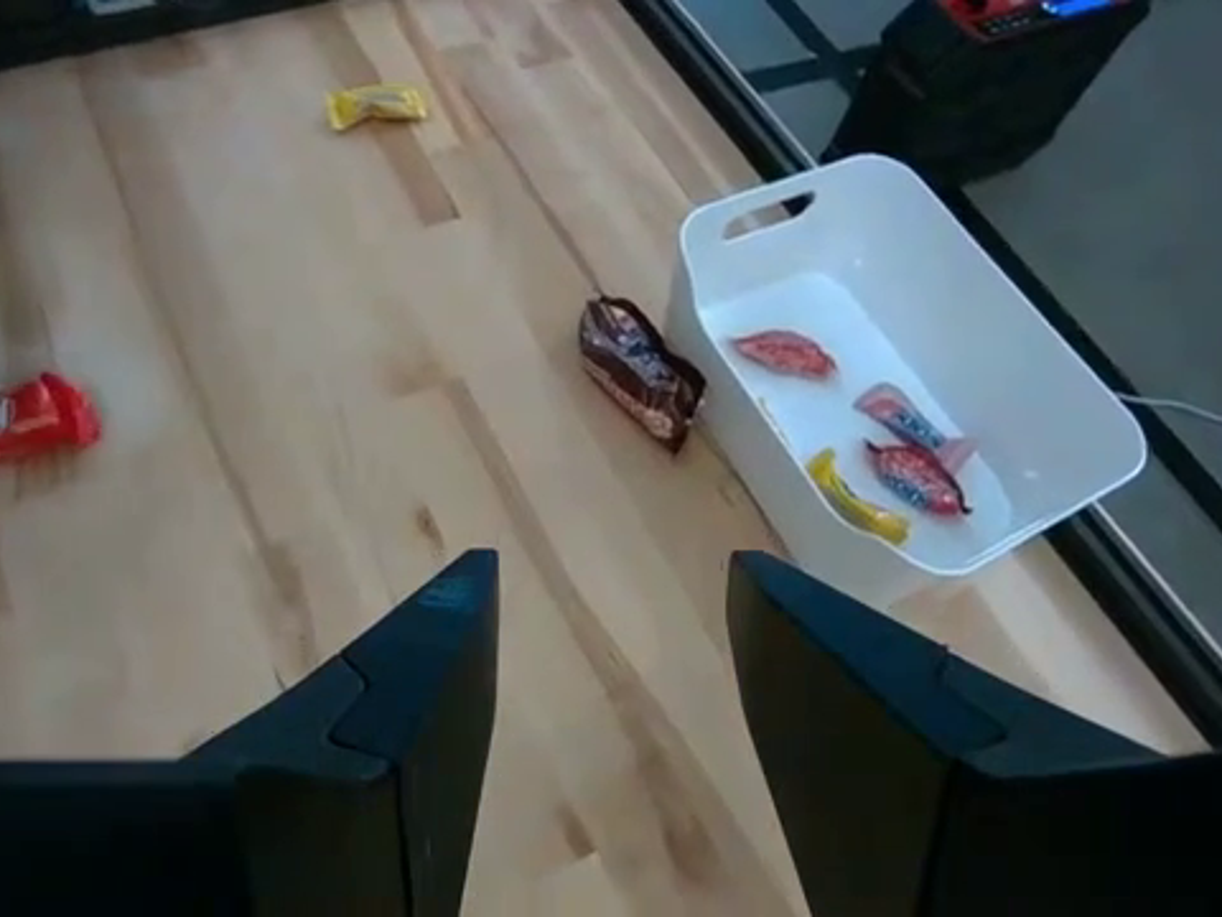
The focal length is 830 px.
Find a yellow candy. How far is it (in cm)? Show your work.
Location: (378, 105)
Edges: (328, 112), (423, 99)
Size in pixels = √((423 - 328)² + (112 - 99)²) = 96 px
Real size ≈ 5.7 cm
Distance = focal length × real size / size in pixels = 830 × 5.7 / 96 = 49.3 cm
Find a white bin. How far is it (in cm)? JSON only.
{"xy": [930, 383], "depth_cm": 43.7}
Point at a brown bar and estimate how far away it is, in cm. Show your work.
Location: (637, 370)
Edges: (611, 398), (665, 343)
Size in pixels = √((665 - 611)² + (398 - 343)²) = 77 px
Real size ≈ 3.7 cm
Distance = focal length × real size / size in pixels = 830 × 3.7 / 77 = 39.9 cm
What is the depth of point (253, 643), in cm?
34.4
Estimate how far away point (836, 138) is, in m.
1.633
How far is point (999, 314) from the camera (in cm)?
38.6
